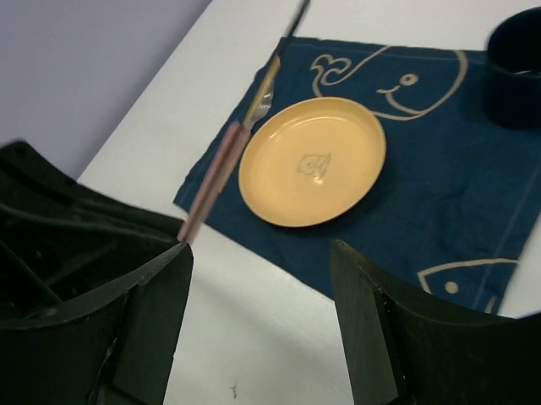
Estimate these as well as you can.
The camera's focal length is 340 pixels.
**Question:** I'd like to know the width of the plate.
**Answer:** 20.1 cm

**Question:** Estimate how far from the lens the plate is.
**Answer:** 45.7 cm

